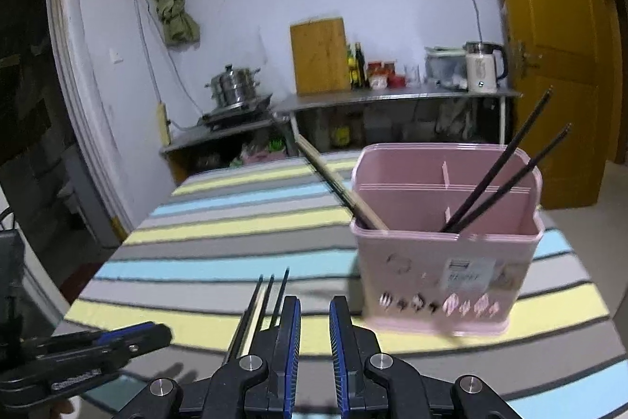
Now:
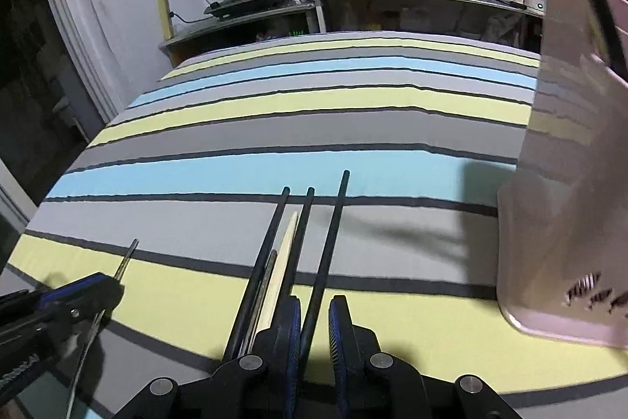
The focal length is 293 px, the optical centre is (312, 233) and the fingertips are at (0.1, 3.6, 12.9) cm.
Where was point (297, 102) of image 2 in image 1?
[276, 223]
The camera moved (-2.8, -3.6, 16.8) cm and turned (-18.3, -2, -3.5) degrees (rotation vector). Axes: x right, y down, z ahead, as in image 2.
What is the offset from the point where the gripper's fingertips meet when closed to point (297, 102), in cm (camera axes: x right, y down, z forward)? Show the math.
Match in image 1: (276, 223)
Lens distortion: too large to triangulate
Estimated depth ≈ 25.5 cm
Right of the camera ≈ -1.4 cm
Down from the camera ≈ -12.3 cm
From the fingertips = (right, down, depth) - fingertips = (-1.4, -12.3, 25.5) - (0.1, 3.6, 12.9) = (-1.5, -15.9, 12.6) cm
Between the fingers? no
